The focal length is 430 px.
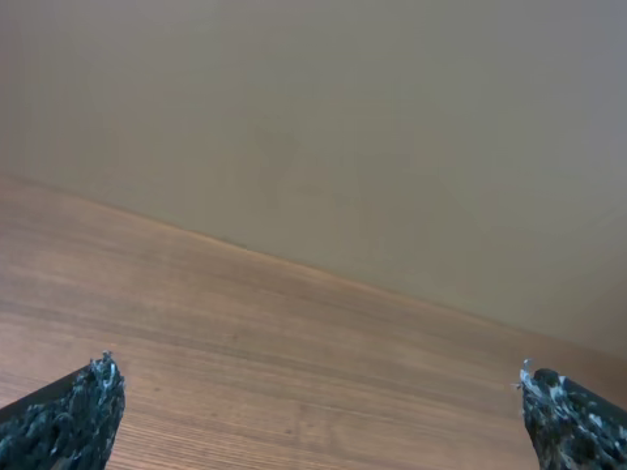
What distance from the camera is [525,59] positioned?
0.55m

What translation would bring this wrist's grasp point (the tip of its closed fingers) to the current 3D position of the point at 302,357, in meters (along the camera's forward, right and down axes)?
(0.379, -0.015, 0.102)

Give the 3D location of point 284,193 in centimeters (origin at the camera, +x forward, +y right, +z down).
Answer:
(62.1, -4.2, -6.0)

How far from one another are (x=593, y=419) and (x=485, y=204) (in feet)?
1.99

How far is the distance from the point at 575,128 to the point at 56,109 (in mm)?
714

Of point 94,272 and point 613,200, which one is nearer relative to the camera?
point 94,272

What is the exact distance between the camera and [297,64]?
1.800 ft

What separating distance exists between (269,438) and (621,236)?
63.5cm

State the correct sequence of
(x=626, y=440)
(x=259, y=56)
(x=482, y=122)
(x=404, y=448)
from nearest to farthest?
(x=626, y=440) < (x=404, y=448) < (x=259, y=56) < (x=482, y=122)

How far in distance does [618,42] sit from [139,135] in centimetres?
65.6

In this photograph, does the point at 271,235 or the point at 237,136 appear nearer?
the point at 237,136

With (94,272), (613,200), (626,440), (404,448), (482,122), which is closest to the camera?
(626,440)

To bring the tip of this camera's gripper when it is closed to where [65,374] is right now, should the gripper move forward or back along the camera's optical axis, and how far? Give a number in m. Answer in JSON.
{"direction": "forward", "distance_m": 0.260}

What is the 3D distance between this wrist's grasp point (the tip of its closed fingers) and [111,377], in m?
0.05

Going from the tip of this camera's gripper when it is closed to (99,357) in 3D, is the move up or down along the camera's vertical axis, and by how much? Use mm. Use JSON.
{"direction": "down", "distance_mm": 74}

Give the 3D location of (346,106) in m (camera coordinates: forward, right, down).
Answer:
(0.571, 0.046, -0.174)

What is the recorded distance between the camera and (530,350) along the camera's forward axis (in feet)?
2.21

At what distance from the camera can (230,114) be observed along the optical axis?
0.57 metres

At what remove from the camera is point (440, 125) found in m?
0.58

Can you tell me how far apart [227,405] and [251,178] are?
12.94 inches

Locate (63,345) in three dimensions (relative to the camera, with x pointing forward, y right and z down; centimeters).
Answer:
(38.0, -22.0, 9.7)

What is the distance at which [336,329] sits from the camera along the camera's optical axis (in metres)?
0.54

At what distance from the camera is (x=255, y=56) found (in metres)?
0.55

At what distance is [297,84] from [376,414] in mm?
413

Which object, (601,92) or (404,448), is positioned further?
(601,92)

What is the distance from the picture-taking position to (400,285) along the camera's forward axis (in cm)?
68.9

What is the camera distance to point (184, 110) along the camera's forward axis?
572mm
